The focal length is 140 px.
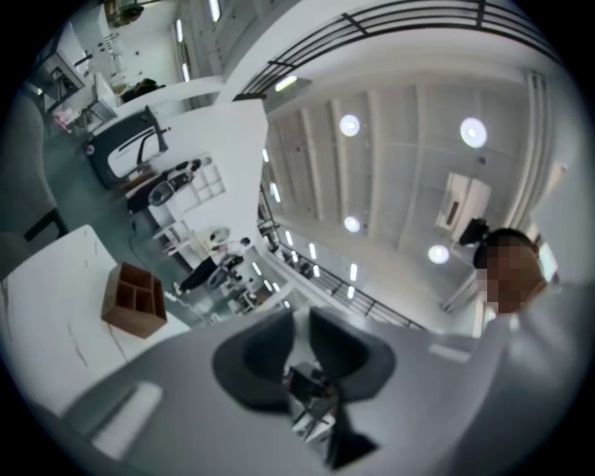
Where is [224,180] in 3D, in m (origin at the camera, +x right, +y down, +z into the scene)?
(-1.772, -1.403, 2.979)

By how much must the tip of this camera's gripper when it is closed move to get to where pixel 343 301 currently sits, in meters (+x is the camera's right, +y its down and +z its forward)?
(1.561, 2.138, 4.460)

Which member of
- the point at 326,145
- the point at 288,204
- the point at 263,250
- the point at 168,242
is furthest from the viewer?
the point at 288,204

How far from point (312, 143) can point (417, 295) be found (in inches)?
278.33

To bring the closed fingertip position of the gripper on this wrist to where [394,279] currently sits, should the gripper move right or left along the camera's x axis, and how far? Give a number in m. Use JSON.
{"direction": "right", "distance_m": 3.355}

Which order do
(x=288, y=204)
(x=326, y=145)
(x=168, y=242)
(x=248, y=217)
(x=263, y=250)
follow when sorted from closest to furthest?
(x=168, y=242), (x=248, y=217), (x=326, y=145), (x=263, y=250), (x=288, y=204)

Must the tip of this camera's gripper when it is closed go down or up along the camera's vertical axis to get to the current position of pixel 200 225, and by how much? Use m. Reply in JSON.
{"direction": "up", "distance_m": 0.390}

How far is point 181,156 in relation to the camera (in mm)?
2133

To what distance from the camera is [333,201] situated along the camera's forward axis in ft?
21.264

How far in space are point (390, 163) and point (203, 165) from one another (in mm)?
5199

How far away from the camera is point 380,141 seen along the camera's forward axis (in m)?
3.503

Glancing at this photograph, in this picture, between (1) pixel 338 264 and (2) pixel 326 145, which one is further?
(1) pixel 338 264

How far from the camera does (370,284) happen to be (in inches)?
173.98

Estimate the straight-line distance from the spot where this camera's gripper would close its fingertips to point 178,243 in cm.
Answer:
362.7

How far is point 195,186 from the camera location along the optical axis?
2.557 metres

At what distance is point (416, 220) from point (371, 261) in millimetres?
2201

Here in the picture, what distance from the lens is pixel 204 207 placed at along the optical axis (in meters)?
2.864

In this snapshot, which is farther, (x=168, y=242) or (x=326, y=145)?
(x=326, y=145)

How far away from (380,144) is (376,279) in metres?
4.507

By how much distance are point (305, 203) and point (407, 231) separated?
527.0 centimetres

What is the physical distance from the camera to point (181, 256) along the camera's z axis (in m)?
2.939

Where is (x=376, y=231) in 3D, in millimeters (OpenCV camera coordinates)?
(3293, -361, 5539)

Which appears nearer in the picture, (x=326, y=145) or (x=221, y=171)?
(x=221, y=171)

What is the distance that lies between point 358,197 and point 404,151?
254.4 centimetres

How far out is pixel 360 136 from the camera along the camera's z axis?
3896 mm

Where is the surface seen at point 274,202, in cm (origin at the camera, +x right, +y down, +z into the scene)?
(-160.1, -248.2, 906.8)

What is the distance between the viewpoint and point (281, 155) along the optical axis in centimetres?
692.9
